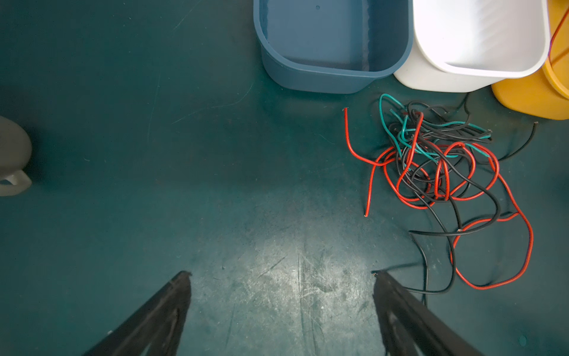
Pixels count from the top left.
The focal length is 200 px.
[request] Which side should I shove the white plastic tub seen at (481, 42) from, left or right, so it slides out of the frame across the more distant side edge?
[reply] Right
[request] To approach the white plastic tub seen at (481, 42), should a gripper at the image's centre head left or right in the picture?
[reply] Right
